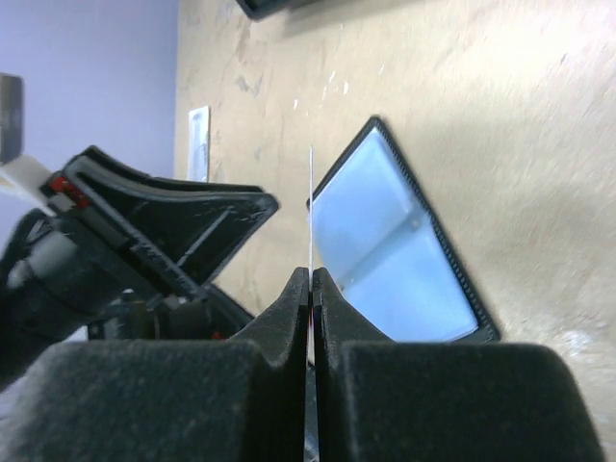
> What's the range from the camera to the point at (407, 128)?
0.238 m
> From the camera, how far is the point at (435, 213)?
0.224 m
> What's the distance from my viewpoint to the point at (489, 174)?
0.195 m
